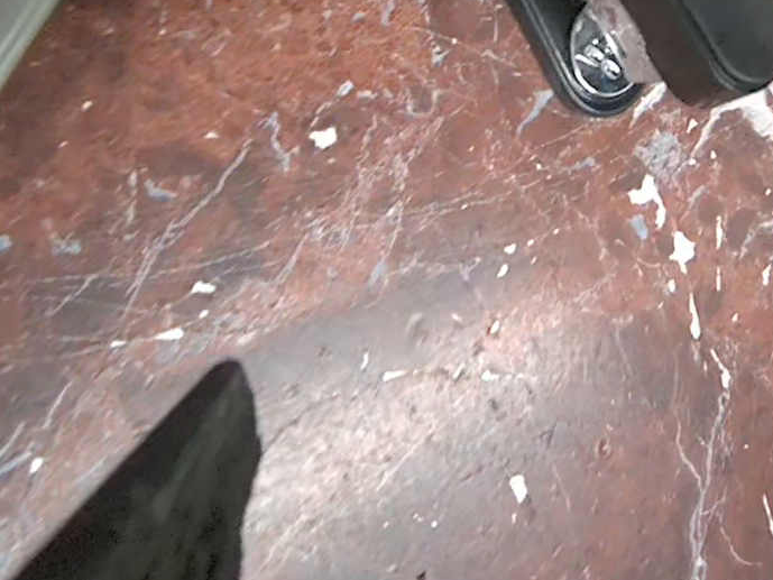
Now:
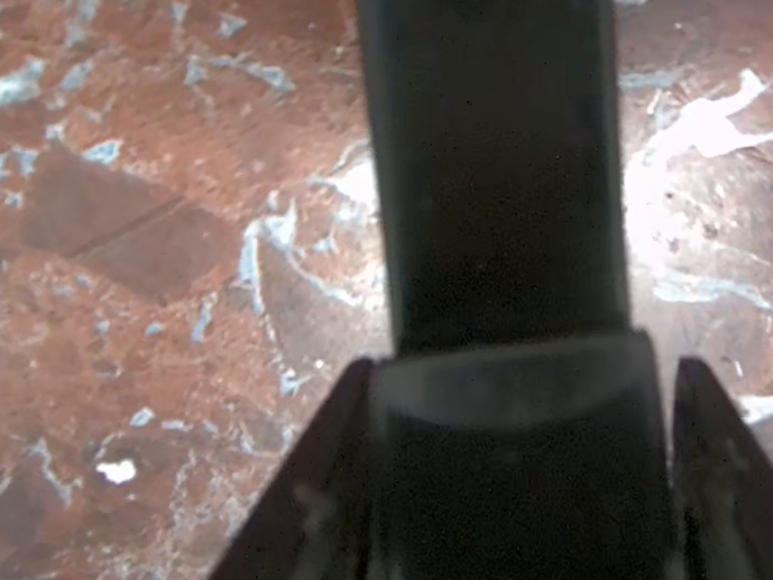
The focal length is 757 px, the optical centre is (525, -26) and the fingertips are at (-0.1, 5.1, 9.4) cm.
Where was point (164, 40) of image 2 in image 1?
out of view
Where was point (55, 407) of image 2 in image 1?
[288, 83]
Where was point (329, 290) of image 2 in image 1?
out of view
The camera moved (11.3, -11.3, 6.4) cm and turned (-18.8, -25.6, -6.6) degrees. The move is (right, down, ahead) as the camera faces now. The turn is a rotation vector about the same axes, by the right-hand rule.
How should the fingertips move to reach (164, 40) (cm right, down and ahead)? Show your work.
Same point in image 1: out of view, so can't triangulate
Depth by eye ≈ 11.6 cm
Right of the camera = (x - centre x) · depth / focal length = (164 - 525) · 11.6 / 757 = -5.5 cm
Down from the camera = (y - centre y) · depth / focal length = (40 - (-26)) · 11.6 / 757 = 1.0 cm
From the fingertips = (right, down, depth) - fingertips = (-5.5, 1.0, 11.6) - (-0.1, 5.1, 9.4) = (-5.4, -4.1, 2.2) cm
Between the fingers? no
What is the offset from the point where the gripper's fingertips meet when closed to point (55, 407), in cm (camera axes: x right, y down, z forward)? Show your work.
Same point in image 1: (288, 83)
Lens distortion: small
With the camera's turn undone = (288, 83) rotated by (18.8, 25.6, 6.6) degrees = (640, -179)
Disparity in y = -179 - 407 = -586 px
Pixels from centre = -179 - (-26) = -153 px
Depth = (focal length · move down - pixels from centre · move ahead) / disparity = (757 · (-11.3) - (-153) · 6.4) / (-586) = (-8554.1 - (-979.2)) / (-586) = -7574.9 / (-586) = 12.9 cm
Right of the camera ≈ -8.0 cm
Down from the camera ≈ 6.9 cm
From the fingertips = (right, down, depth) - fingertips = (-8.0, 6.9, 12.9) - (-0.1, 5.1, 9.4) = (-7.9, 1.8, 3.5) cm
Between the fingers? no
